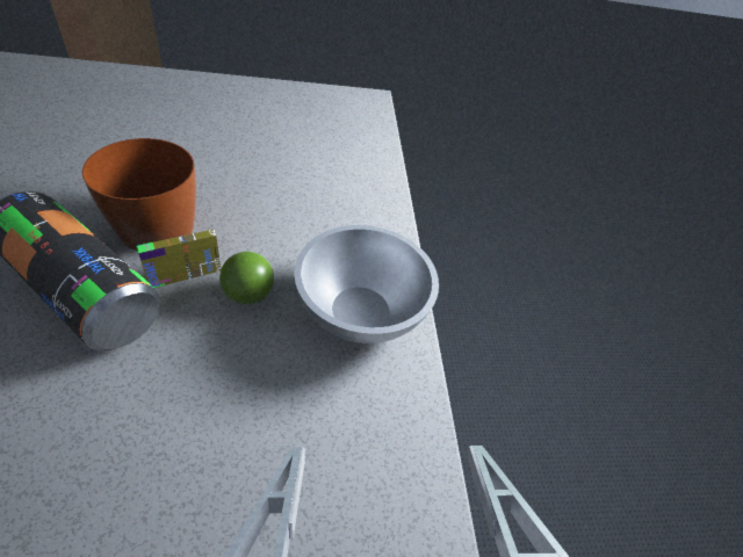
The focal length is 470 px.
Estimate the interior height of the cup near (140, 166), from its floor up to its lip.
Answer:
~5.7 cm
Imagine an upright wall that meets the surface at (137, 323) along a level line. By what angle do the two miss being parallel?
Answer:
~0 degrees
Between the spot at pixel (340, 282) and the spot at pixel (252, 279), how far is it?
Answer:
~7.5 cm
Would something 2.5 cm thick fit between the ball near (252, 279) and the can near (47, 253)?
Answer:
yep
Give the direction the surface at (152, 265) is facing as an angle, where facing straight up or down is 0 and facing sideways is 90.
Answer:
~90 degrees
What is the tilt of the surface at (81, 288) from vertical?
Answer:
~67 degrees
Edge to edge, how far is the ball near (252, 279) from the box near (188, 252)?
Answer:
~1.4 cm
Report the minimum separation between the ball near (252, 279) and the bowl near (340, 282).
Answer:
~2.0 cm
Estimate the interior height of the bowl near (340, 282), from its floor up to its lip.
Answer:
~4.2 cm
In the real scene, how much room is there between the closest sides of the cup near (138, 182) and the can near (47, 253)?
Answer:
~1.6 cm
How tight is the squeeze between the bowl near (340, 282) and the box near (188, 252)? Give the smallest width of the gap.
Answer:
~6.5 cm
